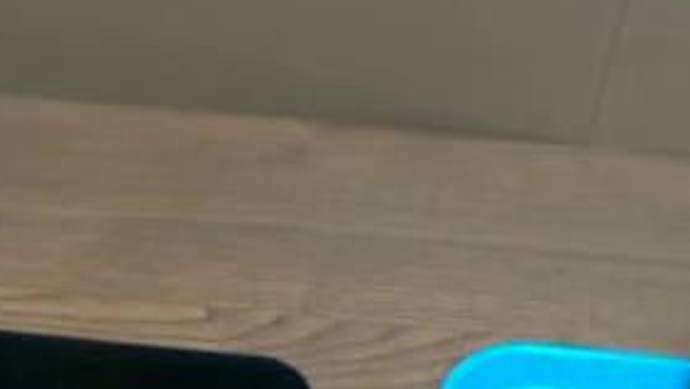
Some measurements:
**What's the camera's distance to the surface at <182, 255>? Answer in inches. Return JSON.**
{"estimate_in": 18}

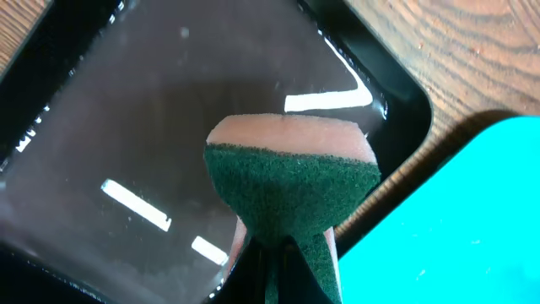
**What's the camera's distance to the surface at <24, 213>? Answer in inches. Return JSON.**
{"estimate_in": 7}

